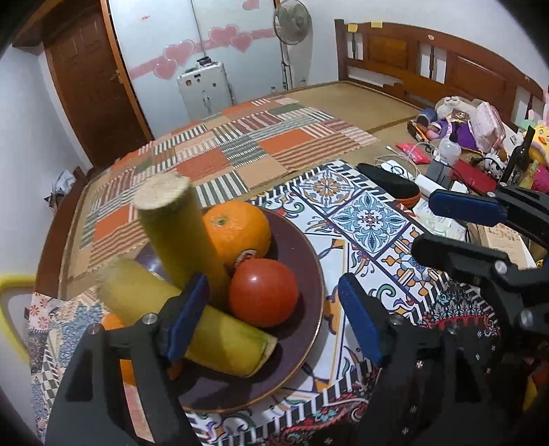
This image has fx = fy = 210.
How distant is the spot at (x=310, y=118) from the spot at (x=121, y=73) (mm)? Roughly is fine. Digits only.
1614
I'd like the distance from the camera to the spot at (x=110, y=130). Give it in mm. Roughly is fine. Digits only.
1745
Nearer to camera: the spot at (x=98, y=225), or the spot at (x=310, y=118)?
spot at (x=98, y=225)
Report the point-to-point distance between the spot at (x=123, y=109) and the spot at (x=102, y=204). Give it in mm. Roughly is fine. Digits only.
1810
